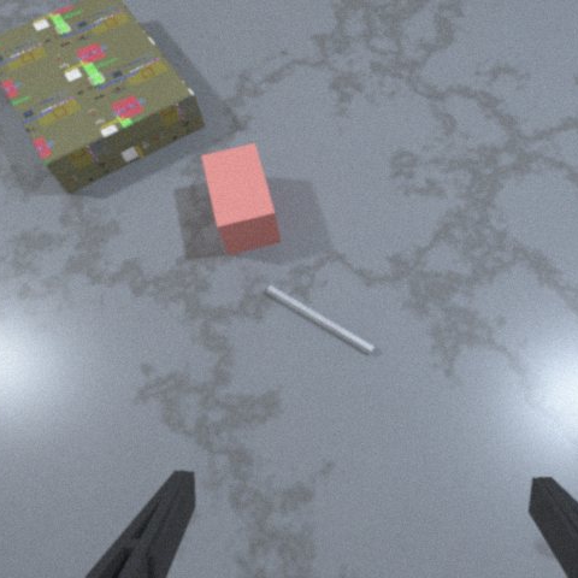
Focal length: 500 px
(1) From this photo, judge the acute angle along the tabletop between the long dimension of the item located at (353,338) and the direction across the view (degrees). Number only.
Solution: 35
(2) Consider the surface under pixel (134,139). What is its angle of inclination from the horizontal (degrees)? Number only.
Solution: 90
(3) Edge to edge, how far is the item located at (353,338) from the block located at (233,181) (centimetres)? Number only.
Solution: 2.8
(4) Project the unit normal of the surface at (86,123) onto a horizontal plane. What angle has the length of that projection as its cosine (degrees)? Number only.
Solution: 90
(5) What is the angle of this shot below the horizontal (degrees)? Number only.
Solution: 63
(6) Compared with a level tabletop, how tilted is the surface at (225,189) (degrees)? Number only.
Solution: 0
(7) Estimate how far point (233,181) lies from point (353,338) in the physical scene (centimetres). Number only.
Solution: 11.1
